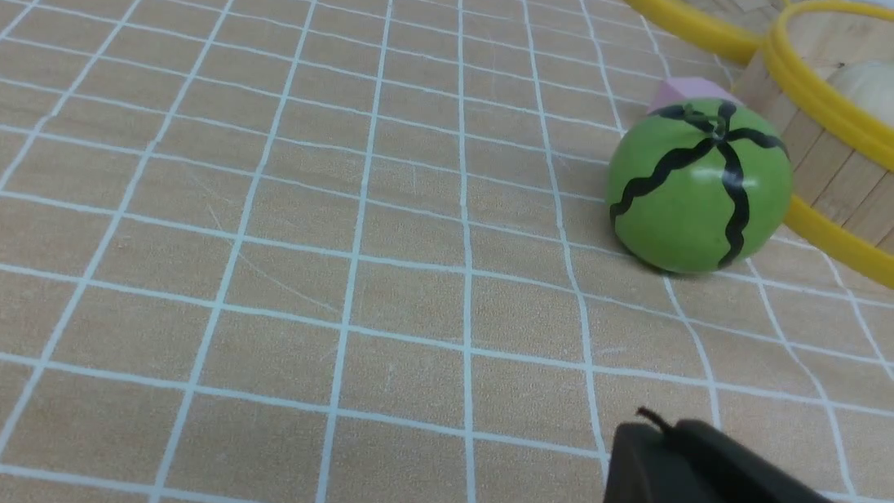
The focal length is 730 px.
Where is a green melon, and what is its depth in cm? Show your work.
Pixel: (699, 189)
Edge pixels: (628, 132), (768, 239)
Size in pixels = sqrt((768 - 628)^2 + (239 - 132)^2) = 176 px
Real size: about 7.2 cm
Distance from the camera = focal length * real size / size in pixels = 730 * 7.2 / 176 = 29.9 cm
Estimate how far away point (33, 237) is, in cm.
27.2
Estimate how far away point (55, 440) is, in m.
0.217
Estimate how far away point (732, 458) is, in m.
0.102
